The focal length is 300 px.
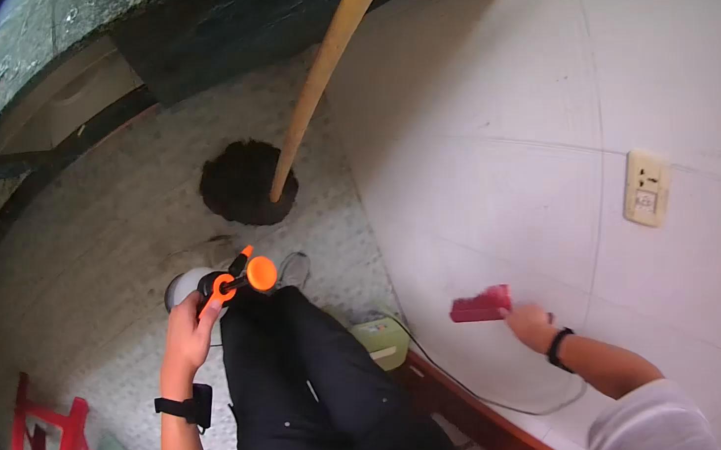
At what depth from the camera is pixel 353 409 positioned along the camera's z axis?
0.51 m

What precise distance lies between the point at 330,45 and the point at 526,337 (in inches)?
24.35

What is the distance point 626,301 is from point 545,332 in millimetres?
178

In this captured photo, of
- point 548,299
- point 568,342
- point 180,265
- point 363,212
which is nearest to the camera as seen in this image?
point 568,342

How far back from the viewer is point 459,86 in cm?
52.8

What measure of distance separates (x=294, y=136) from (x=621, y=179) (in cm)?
53.8

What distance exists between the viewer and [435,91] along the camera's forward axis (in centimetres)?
59.2

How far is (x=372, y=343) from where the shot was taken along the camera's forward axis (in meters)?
1.06

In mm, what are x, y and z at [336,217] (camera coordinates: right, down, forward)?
(-89, -29, 1117)

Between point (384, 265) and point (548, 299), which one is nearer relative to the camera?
point (548, 299)

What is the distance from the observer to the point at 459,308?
80.2 centimetres

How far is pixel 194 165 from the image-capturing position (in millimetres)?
811

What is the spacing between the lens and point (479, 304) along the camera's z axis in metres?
0.74

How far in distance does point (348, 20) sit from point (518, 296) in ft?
2.19

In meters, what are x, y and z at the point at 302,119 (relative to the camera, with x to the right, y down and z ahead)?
(-0.097, -0.172, 0.468)

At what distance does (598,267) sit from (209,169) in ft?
3.29

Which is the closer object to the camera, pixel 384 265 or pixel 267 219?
pixel 267 219

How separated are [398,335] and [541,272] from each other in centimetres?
65.1

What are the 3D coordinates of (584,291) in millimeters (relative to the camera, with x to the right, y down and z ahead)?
(435, 127, 463)

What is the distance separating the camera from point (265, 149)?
0.87m

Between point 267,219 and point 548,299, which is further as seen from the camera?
point 267,219

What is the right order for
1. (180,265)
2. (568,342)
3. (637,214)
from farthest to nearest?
(180,265), (568,342), (637,214)

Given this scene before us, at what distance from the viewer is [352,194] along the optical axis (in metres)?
1.13
